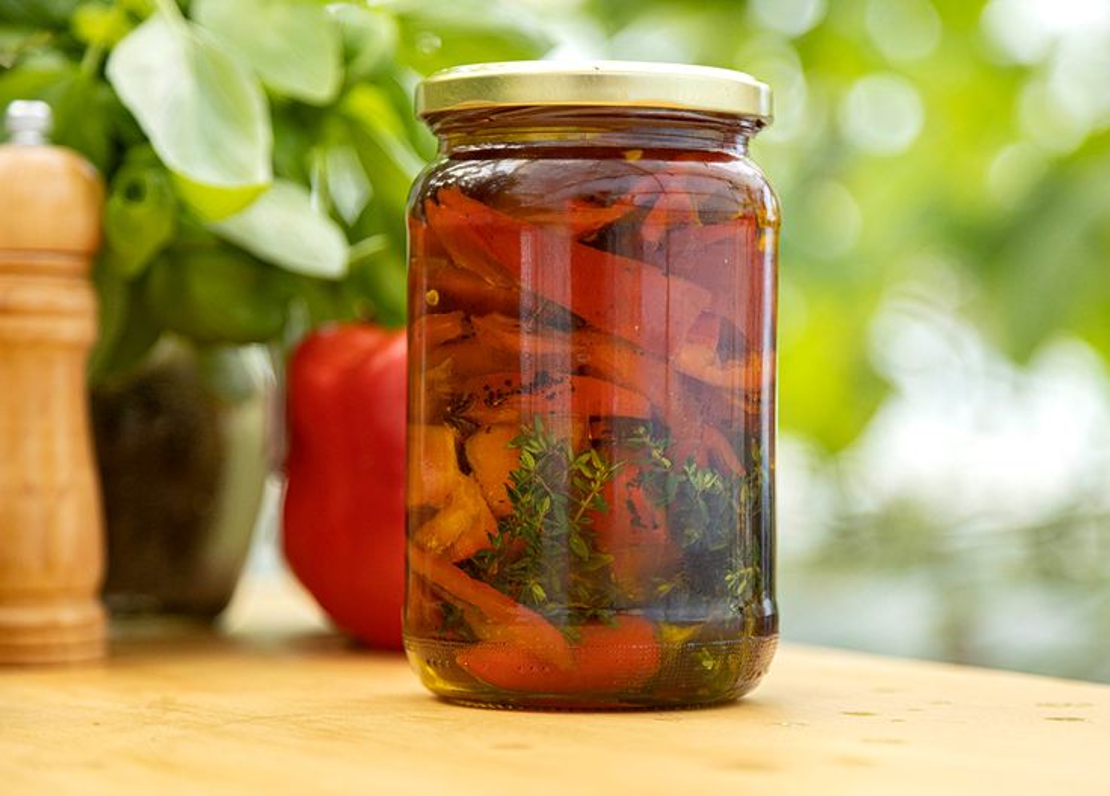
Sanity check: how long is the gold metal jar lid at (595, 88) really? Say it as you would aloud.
Seventy-six millimetres.
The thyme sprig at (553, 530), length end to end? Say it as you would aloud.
Forty-five millimetres.
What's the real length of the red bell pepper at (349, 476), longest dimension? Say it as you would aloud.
Eighty-eight millimetres.
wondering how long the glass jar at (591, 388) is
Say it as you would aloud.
One hundred forty-one millimetres.
